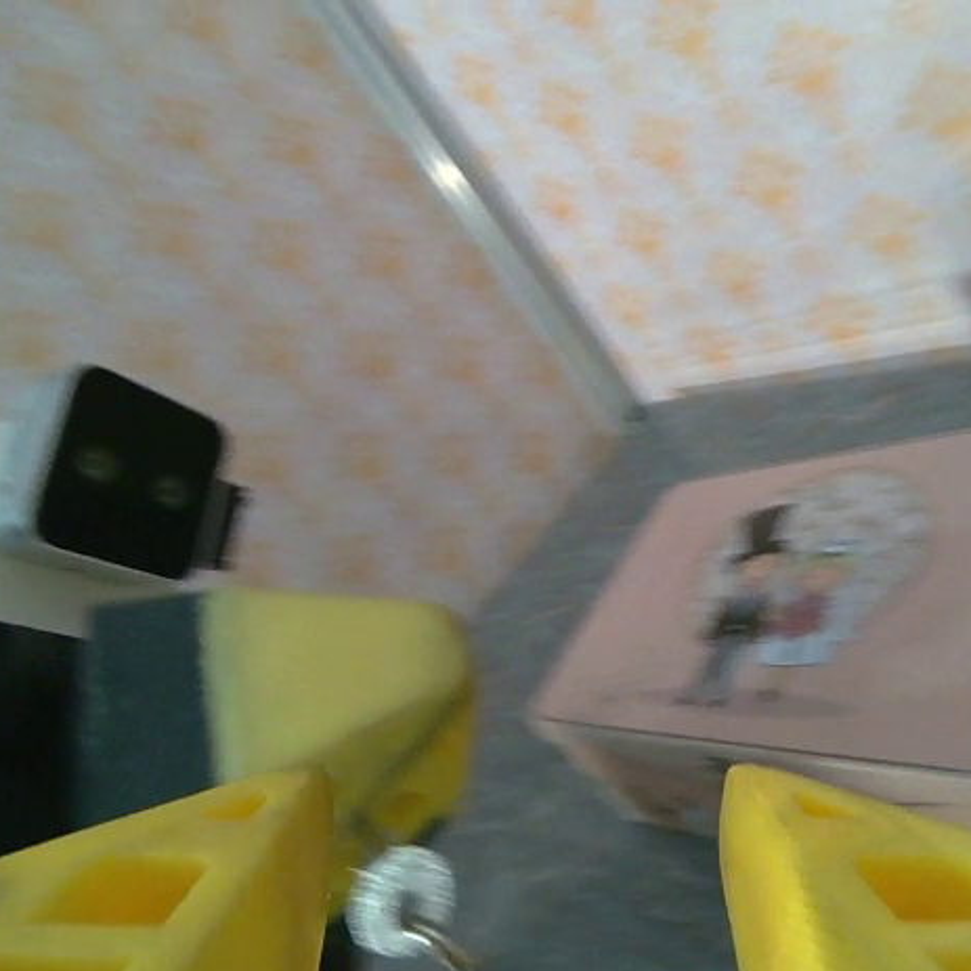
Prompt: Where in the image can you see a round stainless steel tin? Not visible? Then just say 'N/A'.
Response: N/A

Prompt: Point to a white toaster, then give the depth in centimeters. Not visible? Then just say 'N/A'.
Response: N/A

Prompt: Sideways distance, fingertips to the pink tin at [896, 609]? Tell me briefly. Not visible? Then just say 'N/A'.
Response: For the pink tin at [896, 609]: 14.2 centimetres right.

